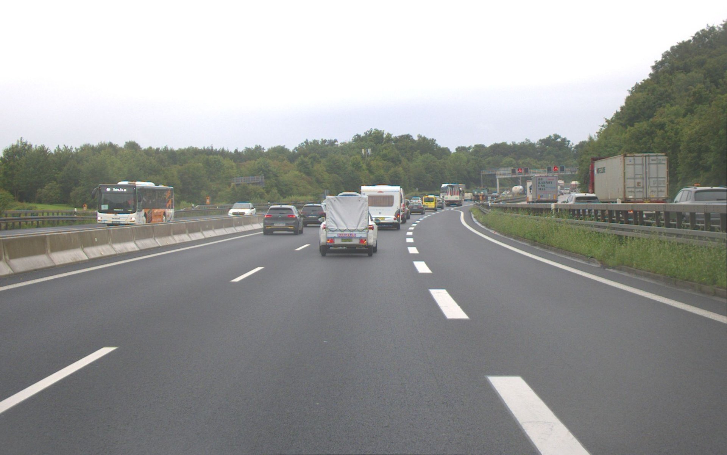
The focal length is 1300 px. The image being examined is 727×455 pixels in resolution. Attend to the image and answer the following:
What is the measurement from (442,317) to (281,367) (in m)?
5.89

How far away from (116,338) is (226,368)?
131 inches

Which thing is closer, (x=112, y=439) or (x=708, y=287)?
(x=112, y=439)

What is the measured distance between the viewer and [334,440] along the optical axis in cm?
851

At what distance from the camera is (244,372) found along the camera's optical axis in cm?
1190

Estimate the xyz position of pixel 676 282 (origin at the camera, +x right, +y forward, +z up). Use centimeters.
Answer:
(649, 2669, -121)

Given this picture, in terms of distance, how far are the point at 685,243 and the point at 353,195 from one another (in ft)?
43.6

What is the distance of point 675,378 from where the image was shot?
37.7 ft

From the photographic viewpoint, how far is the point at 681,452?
8.08 metres

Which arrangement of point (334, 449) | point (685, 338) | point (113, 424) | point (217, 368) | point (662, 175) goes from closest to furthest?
point (334, 449) < point (113, 424) < point (217, 368) < point (685, 338) < point (662, 175)

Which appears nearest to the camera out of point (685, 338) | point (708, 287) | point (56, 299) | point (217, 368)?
point (217, 368)

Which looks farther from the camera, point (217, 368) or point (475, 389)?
point (217, 368)

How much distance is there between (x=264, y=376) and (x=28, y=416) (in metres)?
2.83

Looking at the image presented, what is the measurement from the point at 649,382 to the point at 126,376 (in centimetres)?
461

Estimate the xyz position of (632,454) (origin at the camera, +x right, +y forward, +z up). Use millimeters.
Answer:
(1670, 7971, -1411)

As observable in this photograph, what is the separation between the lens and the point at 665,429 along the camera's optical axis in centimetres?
900

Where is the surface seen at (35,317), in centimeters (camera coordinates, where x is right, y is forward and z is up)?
(-444, 1773, -128)

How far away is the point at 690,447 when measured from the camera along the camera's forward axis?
8284 millimetres

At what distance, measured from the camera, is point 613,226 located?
38.9m

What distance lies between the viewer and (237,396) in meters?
10.4

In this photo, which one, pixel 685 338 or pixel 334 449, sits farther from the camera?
pixel 685 338

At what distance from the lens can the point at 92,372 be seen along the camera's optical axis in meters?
11.8

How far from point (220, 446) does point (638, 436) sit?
9.09ft
